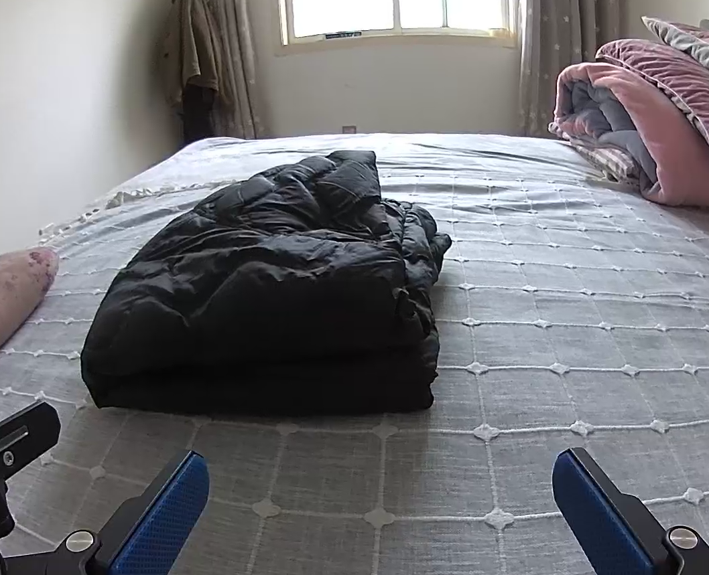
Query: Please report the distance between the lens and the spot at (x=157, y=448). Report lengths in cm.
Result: 24.7 centimetres
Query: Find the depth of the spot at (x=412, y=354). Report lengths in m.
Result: 0.271 metres
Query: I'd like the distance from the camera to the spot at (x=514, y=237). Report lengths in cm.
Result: 53.8 centimetres
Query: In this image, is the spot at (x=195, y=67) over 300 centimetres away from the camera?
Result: Nope
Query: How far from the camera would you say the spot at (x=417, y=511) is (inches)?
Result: 8.0 inches
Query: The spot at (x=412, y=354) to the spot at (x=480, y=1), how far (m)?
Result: 2.516 metres
